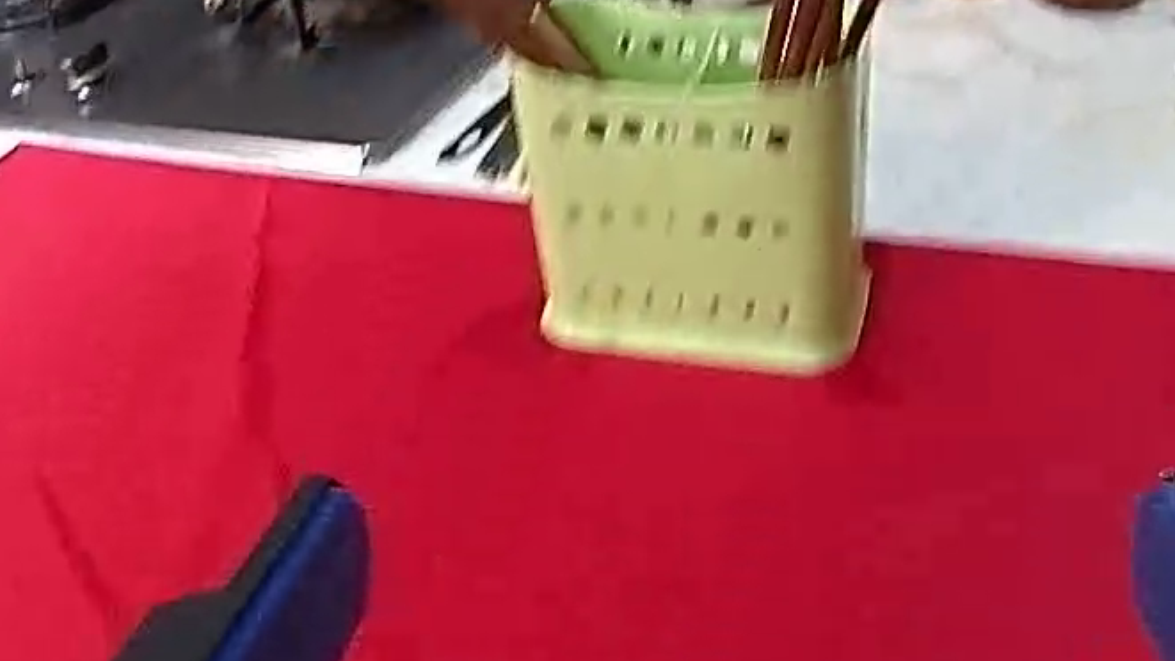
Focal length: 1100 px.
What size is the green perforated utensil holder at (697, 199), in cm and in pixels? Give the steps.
Physical size ≈ 15.5 cm
Edge pixels: (689, 9), (689, 361)
Size in the image = 361 − 9 = 352 px
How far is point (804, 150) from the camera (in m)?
0.414
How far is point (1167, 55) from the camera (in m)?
0.751
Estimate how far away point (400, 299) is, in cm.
51.6
